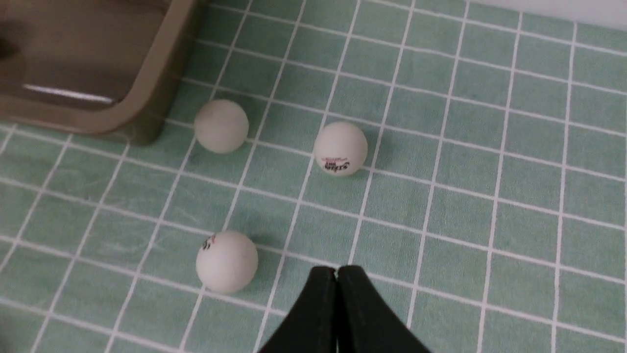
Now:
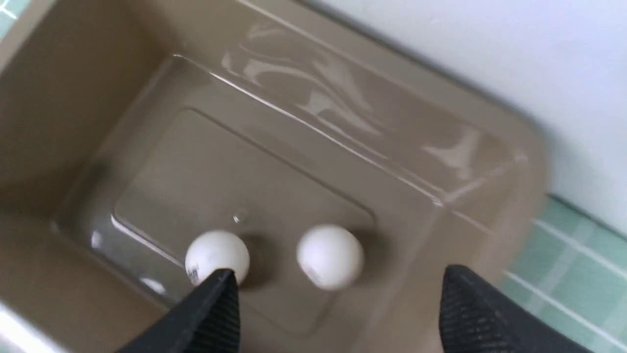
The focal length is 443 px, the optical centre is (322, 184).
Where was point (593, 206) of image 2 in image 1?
out of view
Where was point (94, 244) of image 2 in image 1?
out of view
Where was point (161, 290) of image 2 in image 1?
out of view
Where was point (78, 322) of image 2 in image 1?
out of view
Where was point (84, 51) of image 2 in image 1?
out of view
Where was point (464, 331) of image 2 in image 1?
on the gripper
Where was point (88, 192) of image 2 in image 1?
out of view
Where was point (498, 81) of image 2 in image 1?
out of view
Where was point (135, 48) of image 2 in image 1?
out of view
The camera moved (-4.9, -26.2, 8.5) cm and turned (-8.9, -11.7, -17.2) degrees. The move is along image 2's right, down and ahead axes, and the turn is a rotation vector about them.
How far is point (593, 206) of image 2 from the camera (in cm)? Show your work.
Same point in image 1: out of view, so can't triangulate
Depth by eye ≈ 28.5 cm
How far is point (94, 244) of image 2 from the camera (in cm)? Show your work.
Same point in image 1: out of view, so can't triangulate
Depth by eye ≈ 31.3 cm
